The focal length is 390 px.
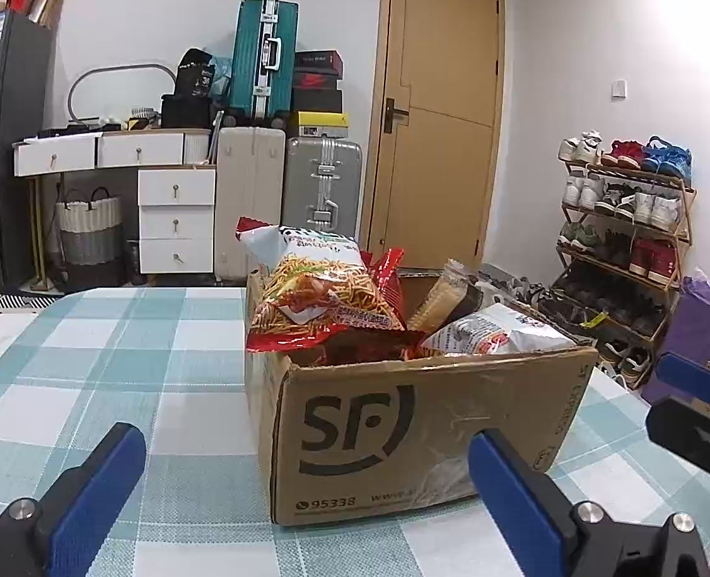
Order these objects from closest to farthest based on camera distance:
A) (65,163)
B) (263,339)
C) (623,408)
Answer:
(263,339), (623,408), (65,163)

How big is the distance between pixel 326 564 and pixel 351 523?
0.036m

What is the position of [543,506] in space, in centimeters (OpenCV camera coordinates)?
(4.2, 4.5, 6.7)

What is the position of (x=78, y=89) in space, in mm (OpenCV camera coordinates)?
(-1504, -1178, 1562)

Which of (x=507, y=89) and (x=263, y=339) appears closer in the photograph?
(x=263, y=339)

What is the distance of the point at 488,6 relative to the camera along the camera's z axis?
245.9 cm

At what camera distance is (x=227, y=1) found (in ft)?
5.735

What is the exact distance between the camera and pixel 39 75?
136.2 cm

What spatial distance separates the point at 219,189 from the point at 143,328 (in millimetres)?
1517

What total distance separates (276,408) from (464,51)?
3.132m

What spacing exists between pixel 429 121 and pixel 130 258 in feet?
7.115

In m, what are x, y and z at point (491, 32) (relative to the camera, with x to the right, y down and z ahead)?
(1.179, -2.092, 2.523)

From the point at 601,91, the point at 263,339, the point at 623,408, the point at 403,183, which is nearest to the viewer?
the point at 263,339

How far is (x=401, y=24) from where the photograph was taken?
89.41 inches

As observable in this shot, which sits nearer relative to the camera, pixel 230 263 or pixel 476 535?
pixel 476 535

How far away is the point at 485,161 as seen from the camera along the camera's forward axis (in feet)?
9.374

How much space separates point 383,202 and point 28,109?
232.5cm

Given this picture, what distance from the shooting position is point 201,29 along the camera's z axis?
5.769 ft

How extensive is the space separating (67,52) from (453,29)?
2627 mm

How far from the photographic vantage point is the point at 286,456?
175 millimetres

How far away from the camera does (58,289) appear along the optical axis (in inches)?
63.58

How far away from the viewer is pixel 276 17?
166.0 centimetres

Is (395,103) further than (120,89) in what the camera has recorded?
Yes
